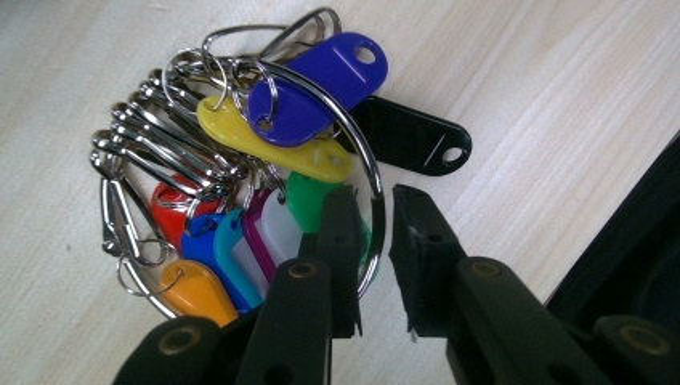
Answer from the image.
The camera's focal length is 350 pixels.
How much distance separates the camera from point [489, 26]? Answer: around 0.121m
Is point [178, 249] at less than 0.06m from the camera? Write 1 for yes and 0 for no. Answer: 0
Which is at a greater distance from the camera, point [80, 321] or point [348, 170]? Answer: point [80, 321]
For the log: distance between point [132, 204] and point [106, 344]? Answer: around 0.050m
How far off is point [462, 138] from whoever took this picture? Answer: around 0.116m
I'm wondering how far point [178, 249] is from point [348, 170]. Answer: around 0.061m
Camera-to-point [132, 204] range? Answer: around 0.110m
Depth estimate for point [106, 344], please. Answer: around 0.118m
